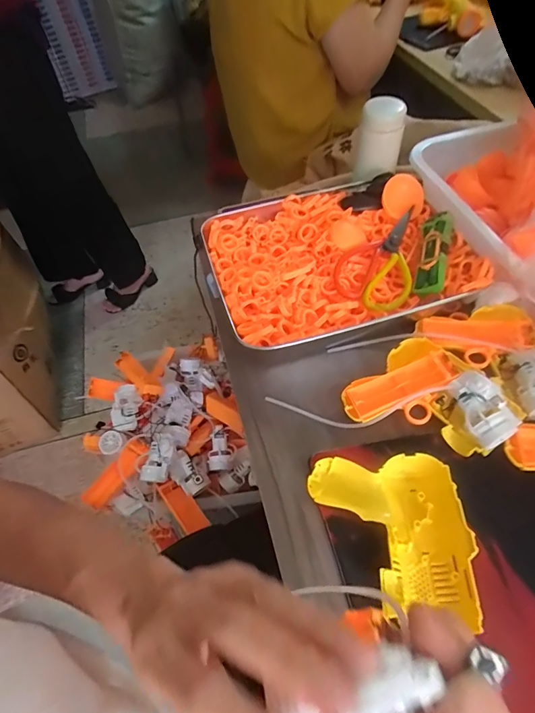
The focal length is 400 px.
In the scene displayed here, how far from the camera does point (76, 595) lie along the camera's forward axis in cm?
25.1

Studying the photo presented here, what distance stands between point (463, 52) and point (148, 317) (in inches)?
46.76

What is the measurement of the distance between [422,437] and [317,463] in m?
0.11

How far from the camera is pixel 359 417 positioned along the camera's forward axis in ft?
1.31

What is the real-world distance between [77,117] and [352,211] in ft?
8.00

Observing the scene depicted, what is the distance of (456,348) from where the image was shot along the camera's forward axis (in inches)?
17.32

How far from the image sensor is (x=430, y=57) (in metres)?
0.98

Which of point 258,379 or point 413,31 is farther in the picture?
point 413,31

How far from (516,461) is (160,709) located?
0.35 m

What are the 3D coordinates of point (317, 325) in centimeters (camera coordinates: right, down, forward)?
(5.4, -3.4, 43.6)

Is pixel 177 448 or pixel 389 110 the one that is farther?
pixel 177 448

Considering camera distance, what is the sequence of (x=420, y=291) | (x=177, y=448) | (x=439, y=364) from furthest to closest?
(x=177, y=448), (x=420, y=291), (x=439, y=364)

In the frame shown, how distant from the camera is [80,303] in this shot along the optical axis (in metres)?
1.59

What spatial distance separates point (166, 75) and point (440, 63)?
1.94 m

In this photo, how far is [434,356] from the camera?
1.345 feet

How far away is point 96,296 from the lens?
5.224ft

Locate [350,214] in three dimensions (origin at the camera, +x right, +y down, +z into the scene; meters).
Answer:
(0.108, -0.186, 0.529)

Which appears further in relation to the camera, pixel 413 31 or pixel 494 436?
pixel 413 31

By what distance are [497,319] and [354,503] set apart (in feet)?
0.85

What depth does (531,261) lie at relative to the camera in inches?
14.48

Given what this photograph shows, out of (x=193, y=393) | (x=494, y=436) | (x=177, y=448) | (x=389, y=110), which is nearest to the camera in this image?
(x=494, y=436)

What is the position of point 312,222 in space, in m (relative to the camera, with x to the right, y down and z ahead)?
(0.058, -0.175, 0.524)

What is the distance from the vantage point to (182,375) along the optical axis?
69.3cm
